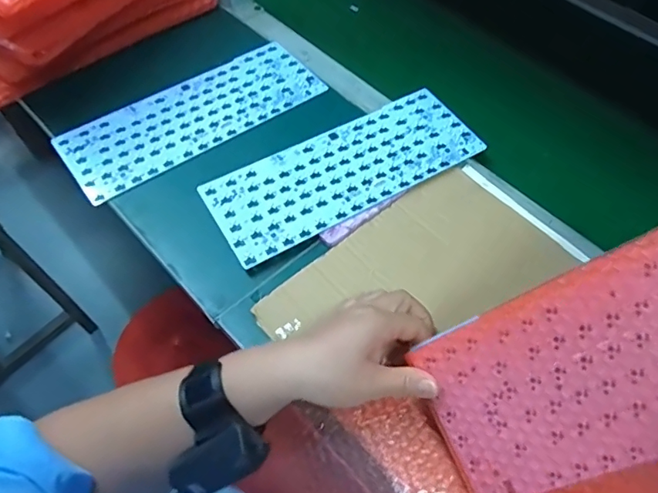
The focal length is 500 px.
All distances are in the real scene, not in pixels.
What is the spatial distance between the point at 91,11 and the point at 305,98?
26.5 cm

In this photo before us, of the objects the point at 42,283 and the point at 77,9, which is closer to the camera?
the point at 77,9

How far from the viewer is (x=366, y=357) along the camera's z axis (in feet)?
1.259

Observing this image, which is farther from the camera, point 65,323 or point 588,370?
point 65,323

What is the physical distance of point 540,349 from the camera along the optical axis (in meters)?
0.340

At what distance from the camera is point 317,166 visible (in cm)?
56.4

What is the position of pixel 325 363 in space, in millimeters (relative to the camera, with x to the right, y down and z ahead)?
(-2, 89, 382)

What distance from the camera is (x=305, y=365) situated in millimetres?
382

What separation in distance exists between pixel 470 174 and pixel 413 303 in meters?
0.204

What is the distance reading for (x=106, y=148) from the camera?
59.1 centimetres

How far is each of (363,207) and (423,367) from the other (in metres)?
0.202

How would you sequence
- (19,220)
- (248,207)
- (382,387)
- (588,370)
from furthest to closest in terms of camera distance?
(19,220) → (248,207) → (382,387) → (588,370)

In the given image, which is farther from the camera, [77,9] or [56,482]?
[77,9]

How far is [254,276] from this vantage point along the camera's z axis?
1.643 feet

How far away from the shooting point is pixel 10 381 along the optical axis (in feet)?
3.773

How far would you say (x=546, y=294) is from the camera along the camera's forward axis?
0.338 meters

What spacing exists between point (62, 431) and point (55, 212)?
4.142 feet

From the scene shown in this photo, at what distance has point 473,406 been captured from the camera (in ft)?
1.209

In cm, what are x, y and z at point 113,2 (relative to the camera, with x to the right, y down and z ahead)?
(-25.8, -29.6, 61.9)

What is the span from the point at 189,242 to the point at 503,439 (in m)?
0.344

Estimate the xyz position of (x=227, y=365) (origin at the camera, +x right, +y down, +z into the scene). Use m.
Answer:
(-0.076, 0.090, 0.391)

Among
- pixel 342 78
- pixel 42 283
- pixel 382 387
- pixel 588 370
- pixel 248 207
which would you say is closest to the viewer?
pixel 588 370

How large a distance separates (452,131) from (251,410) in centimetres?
39.2
